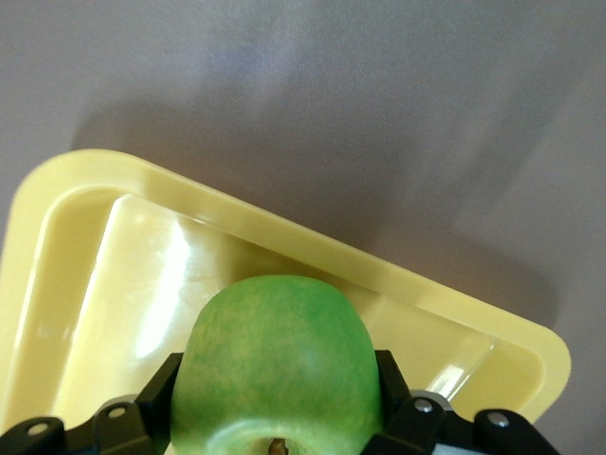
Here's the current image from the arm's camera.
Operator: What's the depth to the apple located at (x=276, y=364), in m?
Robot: 0.116 m
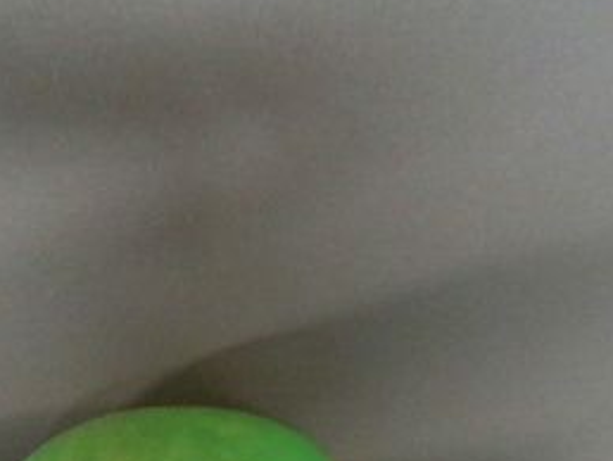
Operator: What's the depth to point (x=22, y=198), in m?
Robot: 0.166 m
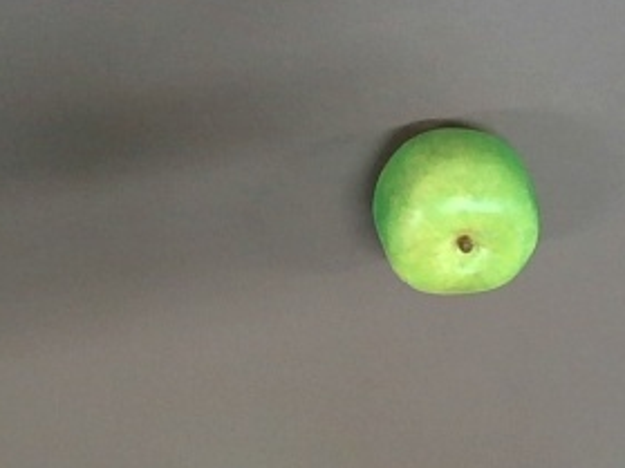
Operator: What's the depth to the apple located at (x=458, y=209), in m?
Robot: 0.408 m
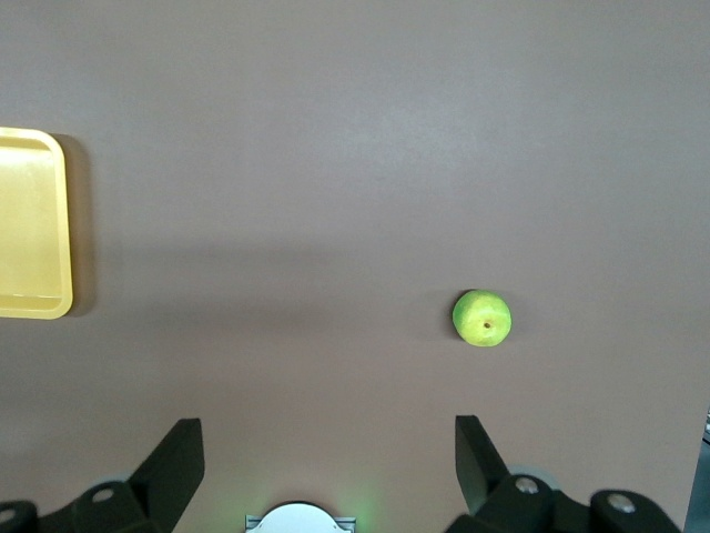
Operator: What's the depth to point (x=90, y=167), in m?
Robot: 0.608 m
